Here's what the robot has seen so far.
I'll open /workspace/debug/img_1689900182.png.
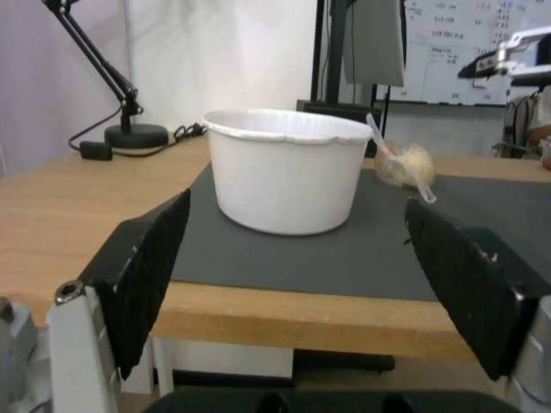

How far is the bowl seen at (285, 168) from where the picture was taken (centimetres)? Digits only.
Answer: 30.6
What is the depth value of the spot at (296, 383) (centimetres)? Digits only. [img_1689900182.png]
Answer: 114.3
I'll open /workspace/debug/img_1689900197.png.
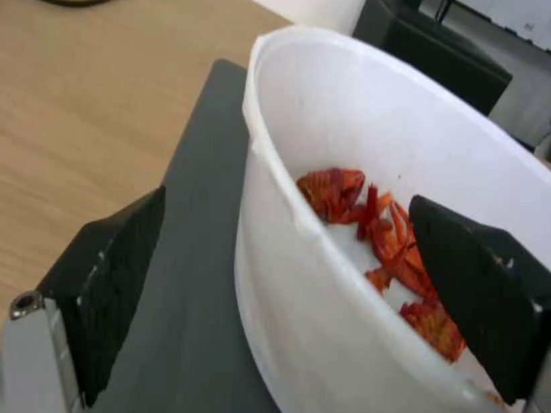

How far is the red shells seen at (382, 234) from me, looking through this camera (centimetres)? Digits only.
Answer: 24.8
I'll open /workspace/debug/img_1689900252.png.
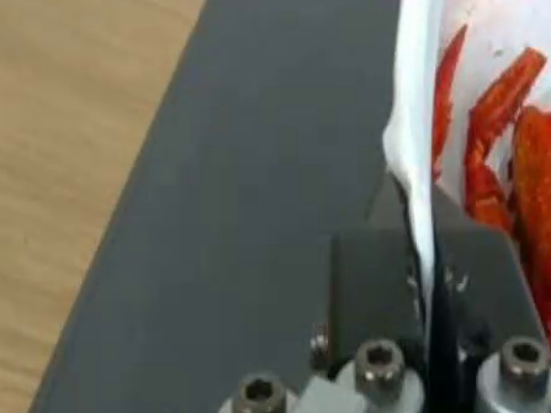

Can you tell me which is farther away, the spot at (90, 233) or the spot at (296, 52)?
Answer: spot at (296, 52)
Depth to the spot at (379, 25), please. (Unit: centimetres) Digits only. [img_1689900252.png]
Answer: 35.5
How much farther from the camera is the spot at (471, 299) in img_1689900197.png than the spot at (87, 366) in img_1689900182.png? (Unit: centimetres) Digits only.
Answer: 3.8
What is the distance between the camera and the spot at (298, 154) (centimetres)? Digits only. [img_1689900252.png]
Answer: 26.7
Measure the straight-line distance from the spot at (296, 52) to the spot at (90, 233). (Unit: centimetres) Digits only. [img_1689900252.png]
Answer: 13.9
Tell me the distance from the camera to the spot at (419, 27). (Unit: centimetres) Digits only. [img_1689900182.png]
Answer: 252.8
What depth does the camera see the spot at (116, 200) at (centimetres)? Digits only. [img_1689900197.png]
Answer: 20.5
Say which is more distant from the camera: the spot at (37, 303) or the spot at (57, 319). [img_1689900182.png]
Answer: spot at (37, 303)
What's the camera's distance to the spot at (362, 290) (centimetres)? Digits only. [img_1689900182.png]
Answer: 27.5
